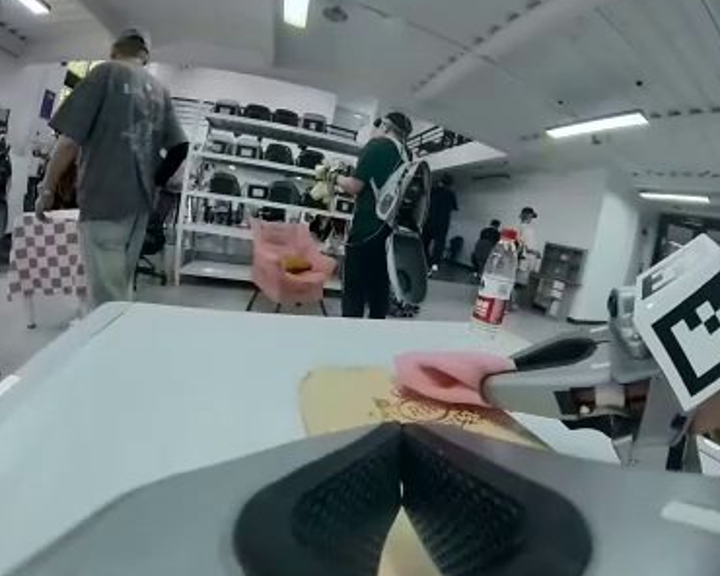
Query: From the viewpoint of this shot, is the spot at (x=623, y=86) under 1 m away? Return JSON.
Result: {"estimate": false}
Query: In this picture, how far from the camera is the spot at (x=477, y=450) in m? Return JSON.
Result: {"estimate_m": 0.08}
Query: Is the book @ (x=362, y=401) farther from the camera than the spot at (x=520, y=166), or is it the other way around? Return JSON.
Result: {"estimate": "spot at (x=520, y=166)"}
Query: How far does the spot at (x=596, y=76) sit from the book @ (x=362, y=401) in m? Return JSON.
Result: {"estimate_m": 3.70}
Query: please estimate depth for the spot at (x=596, y=76)
Answer in m. Return JSON.
Result: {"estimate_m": 2.00}
